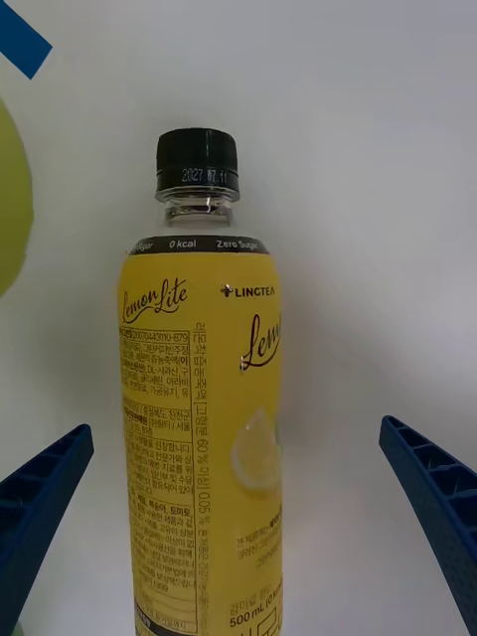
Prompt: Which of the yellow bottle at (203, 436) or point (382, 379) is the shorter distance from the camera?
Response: the yellow bottle at (203, 436)

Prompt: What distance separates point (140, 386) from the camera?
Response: approximately 13.3 cm

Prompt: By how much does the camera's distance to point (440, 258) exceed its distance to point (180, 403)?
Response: approximately 4.2 cm

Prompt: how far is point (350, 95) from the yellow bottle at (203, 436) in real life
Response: approximately 15.4 cm

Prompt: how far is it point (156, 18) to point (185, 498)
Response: approximately 20.4 cm

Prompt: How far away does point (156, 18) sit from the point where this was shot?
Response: approximately 17.6 cm

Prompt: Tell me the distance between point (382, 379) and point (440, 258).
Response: approximately 6.0 cm

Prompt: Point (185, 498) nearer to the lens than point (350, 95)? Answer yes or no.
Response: yes

